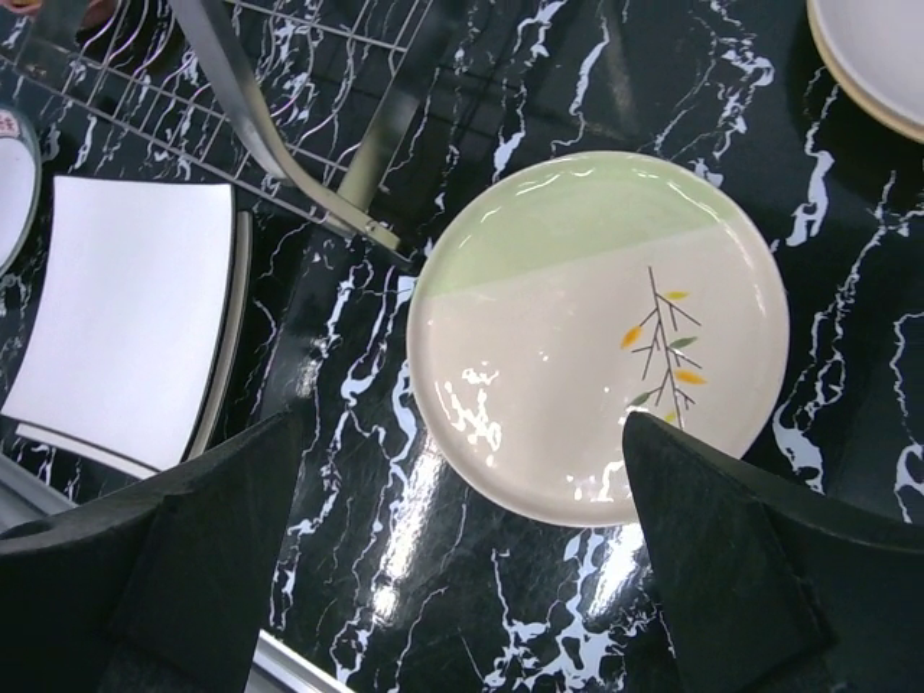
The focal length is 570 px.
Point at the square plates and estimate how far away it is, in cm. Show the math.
Position in the image: (123, 318)
Edge pixels: (98, 462), (164, 184)
Size in pixels = sqrt((164 - 98)^2 + (462 - 184)^2) = 286 px
Physical size: about 22.1 cm
Depth = focal length * physical size / size in pixels = 570 * 22.1 / 286 = 44.0 cm
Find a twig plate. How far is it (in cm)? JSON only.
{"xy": [598, 331], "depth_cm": 31.7}
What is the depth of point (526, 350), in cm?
33.2
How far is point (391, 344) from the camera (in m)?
0.38
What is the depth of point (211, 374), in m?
0.40
